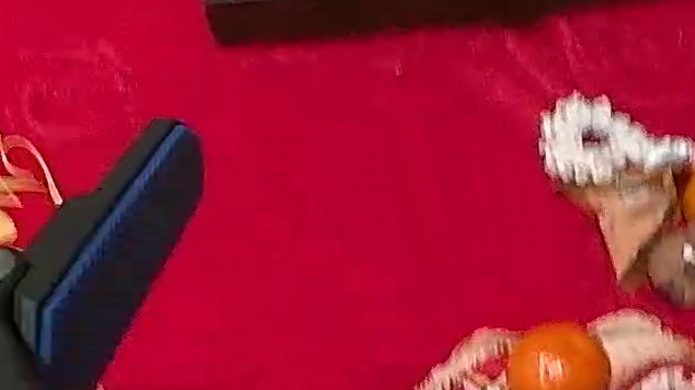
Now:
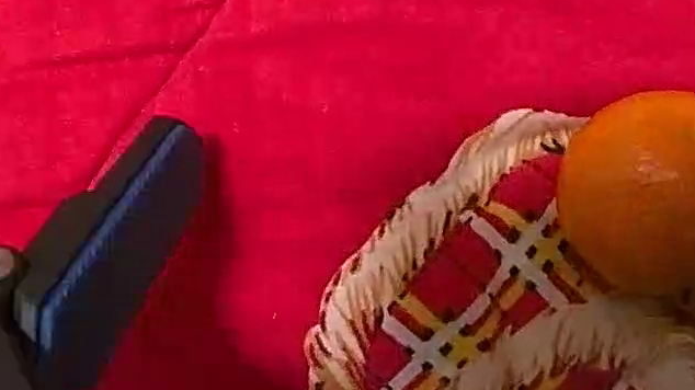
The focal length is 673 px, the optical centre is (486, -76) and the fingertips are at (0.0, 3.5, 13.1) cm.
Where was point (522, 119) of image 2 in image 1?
[485, 333]
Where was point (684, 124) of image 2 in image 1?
[560, 332]
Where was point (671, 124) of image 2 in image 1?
[554, 332]
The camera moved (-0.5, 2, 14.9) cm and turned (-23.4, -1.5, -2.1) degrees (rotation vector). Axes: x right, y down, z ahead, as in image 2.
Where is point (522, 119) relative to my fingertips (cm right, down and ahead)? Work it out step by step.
Match in image 1: (485, 333)
Lens distortion: too large to triangulate
Depth ≈ 12.8 cm
Right of the camera = (x − centre x) × depth ÷ focal length = (522 − 486) × 12.8 ÷ 673 = 0.7 cm
Down from the camera = (y − centre y) × depth ÷ focal length = (119 − (-76)) × 12.8 ÷ 673 = 3.7 cm
Offset = (right, down, depth) − fingertips = (0.7, 3.7, 12.8) − (0.0, 3.5, 13.1) = (0.7, 0.2, -0.3) cm
Is that point where the fingertips would close? yes
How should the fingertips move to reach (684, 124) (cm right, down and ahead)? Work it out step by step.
Match in image 1: (560, 332)
Lens distortion: large, but it has little effect on this depth
Without the rotation = (560, 332) rotated by (23.4, 1.5, 2.1) degrees = (558, 19)
Disparity in x = 558 − 684 = -126 px
Pixels from centre = 558 − 486 = 72 px
Depth = (focal length × move right − pixels from centre × move ahead) ÷ disparity = (673 × (-0.5) − 72 × 14.9) ÷ (-126) = (-336.5 − 1072.8) ÷ (-126) = -1409.3 ÷ (-126) = 11.2 cm
Right of the camera ≈ 3.5 cm
Down from the camera ≈ 3.5 cm
Offset = (right, down, depth) − fingertips = (3.5, 3.5, 11.2) − (0.0, 3.5, 13.1) = (3.5, 0.0, -1.9) cm
Is that point where the fingertips would close? maybe
